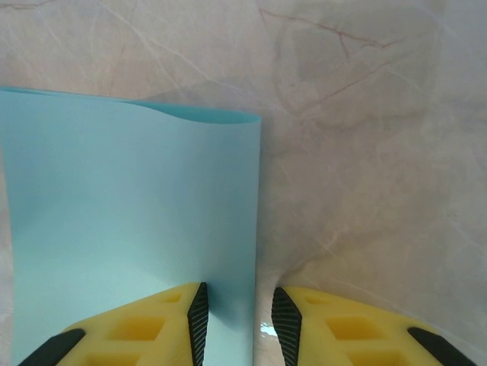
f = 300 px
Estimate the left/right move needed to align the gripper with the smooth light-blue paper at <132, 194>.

0.034 meters to the left

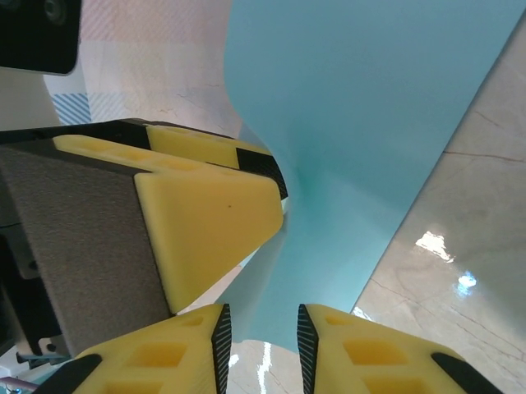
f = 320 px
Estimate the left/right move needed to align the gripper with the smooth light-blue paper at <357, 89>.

0.031 meters to the right

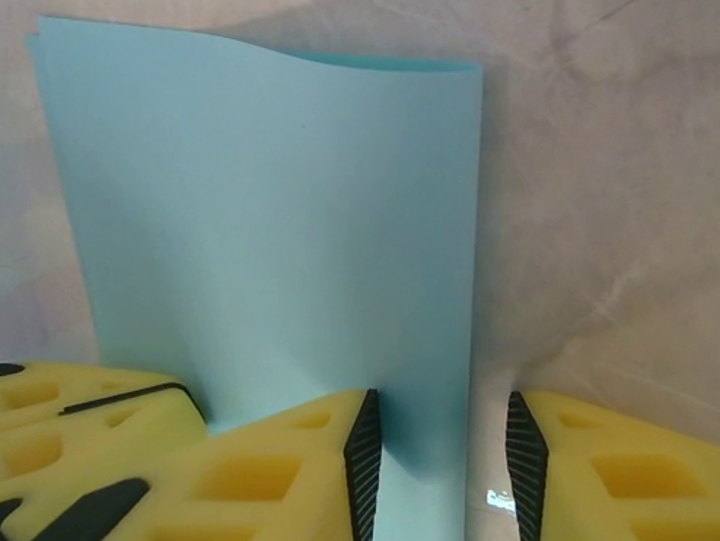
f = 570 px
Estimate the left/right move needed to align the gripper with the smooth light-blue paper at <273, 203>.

0.029 meters to the left

